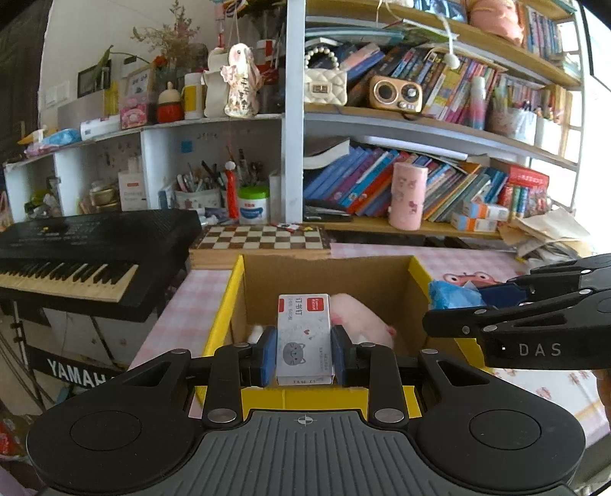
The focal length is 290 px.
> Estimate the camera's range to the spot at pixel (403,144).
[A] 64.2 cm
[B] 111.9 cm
A
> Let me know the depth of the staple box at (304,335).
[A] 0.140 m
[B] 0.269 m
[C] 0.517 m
A
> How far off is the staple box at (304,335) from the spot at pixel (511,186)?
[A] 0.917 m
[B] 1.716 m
A
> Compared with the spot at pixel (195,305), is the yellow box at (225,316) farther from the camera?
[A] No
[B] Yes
A
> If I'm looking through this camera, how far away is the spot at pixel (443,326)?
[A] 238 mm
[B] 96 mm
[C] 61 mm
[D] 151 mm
D
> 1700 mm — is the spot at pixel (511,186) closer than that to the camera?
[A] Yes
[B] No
A
